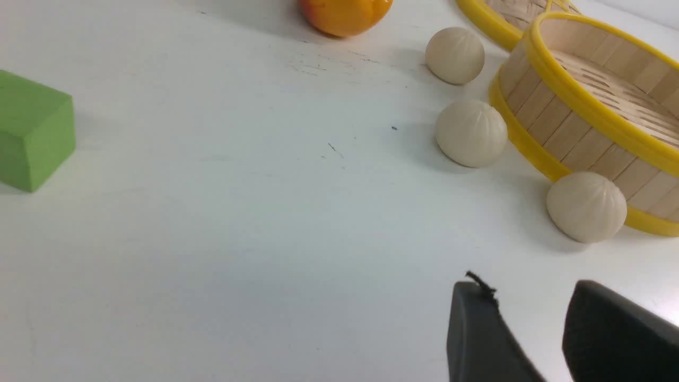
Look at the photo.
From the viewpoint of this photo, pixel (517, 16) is 20.8 in away.
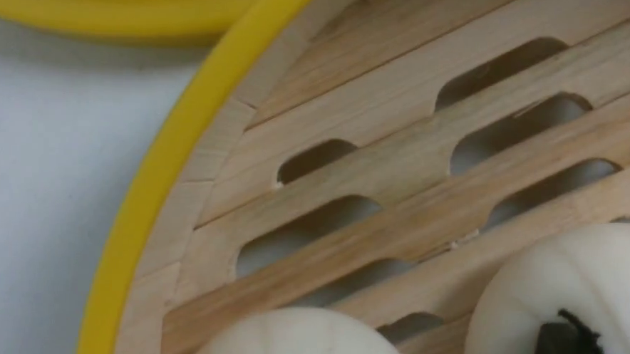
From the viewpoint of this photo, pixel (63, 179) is 6.7 in away.
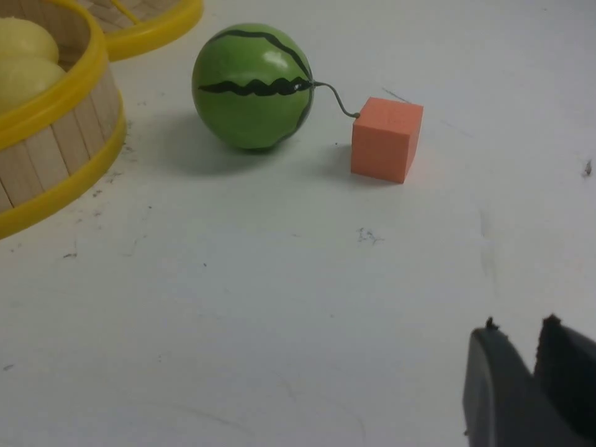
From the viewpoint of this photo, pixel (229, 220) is 13.3 in away.
